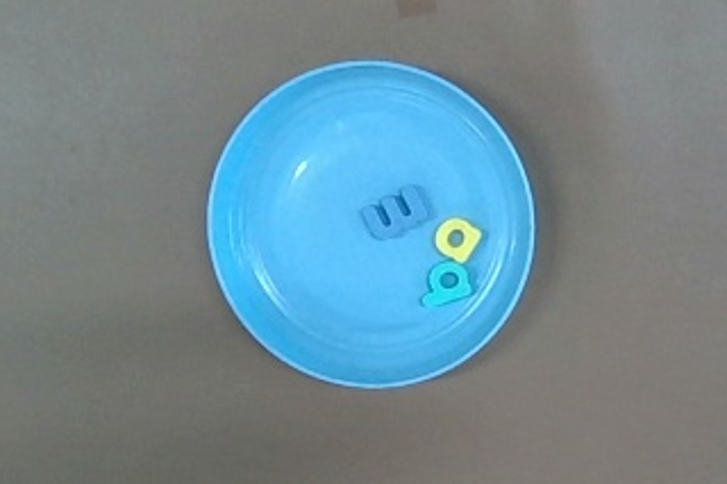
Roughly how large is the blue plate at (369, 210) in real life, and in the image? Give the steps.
Real span ≈ 19.9 cm
Edges: (207, 224), (535, 224)
Span in pixels = 535 - 207 = 328 px
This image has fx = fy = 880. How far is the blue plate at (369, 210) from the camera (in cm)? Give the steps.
Depth = focal length · real span / span in pixels = 880 · 19.9 / 328 = 53.4 cm
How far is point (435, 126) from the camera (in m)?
0.54
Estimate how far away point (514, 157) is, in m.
0.52
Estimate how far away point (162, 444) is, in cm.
57.9
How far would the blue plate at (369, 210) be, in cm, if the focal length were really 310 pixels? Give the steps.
Depth = focal length · real span / span in pixels = 310 · 19.9 / 328 = 18.8 cm
